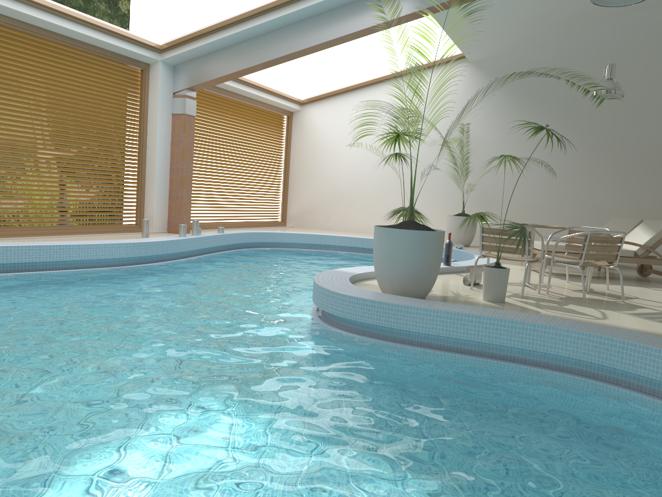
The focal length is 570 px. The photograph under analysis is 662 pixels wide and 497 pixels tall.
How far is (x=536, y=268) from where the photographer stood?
8.16 m

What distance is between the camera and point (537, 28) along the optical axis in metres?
11.5

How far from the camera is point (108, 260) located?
769 cm

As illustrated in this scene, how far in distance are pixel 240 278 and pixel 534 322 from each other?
426cm

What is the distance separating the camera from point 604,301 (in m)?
5.95

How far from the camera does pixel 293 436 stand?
274 cm

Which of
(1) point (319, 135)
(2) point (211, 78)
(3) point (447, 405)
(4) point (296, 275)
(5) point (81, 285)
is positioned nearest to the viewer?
(3) point (447, 405)

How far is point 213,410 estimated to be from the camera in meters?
2.99

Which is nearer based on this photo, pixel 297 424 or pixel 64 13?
pixel 297 424

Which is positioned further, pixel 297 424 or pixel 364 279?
pixel 364 279

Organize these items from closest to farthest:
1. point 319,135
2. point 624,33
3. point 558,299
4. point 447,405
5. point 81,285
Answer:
1. point 447,405
2. point 558,299
3. point 81,285
4. point 624,33
5. point 319,135

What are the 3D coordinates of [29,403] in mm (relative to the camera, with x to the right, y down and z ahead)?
(-1536, 789, 2921)

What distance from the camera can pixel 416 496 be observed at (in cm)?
226

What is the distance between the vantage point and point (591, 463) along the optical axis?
2.66m

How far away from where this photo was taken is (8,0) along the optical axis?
749 centimetres

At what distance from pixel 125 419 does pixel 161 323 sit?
2.01m

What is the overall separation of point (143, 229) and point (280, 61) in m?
3.62

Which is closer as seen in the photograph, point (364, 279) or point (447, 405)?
point (447, 405)

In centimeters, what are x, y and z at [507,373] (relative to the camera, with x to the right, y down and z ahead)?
(124, 88, 402)

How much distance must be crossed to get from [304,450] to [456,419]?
940 mm

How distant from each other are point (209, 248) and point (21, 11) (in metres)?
4.46

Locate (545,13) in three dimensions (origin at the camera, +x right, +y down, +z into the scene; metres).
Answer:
(4.04, -4.41, 10.79)

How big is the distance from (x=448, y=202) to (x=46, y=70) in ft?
28.6
